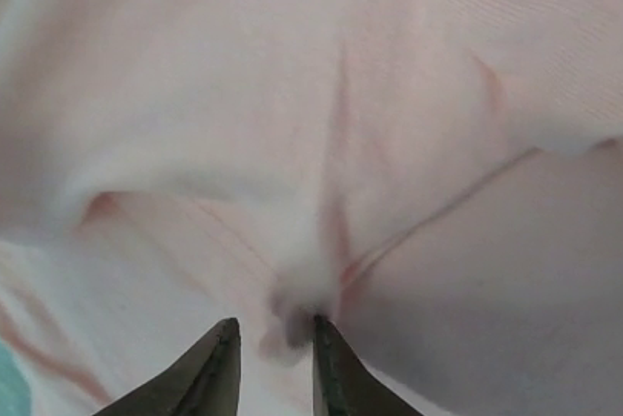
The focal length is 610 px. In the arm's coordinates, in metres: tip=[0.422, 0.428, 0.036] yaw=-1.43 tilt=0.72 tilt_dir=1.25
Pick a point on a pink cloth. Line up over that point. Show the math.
Pink cloth: pixel (166, 114)
Going straight down, the gripper lands at: (295, 316)
Offset right in the image ≈ -0.032 m
Offset up in the image ≈ 0.048 m
Image right, in the arm's axes = (cos(yaw), sin(yaw)) = (cos(-1.43), sin(-1.43)) = (0.140, -0.990)
Image up, in the arm's axes = (-sin(yaw), cos(yaw)) = (0.990, 0.140)
Move = offset right × image right + offset up × image up = -0.032 × (0.140, -0.990) + 0.048 × (0.990, 0.140) = (0.043, 0.038) m
New position = tip + move = (0.422, 0.428) + (0.043, 0.038) = (0.465, 0.466) m
Distance to move = √(0.043² + 0.038²) = 0.057 m
Already lined up (within 0.02 m)? 0.057 ≥ 0.02, so no
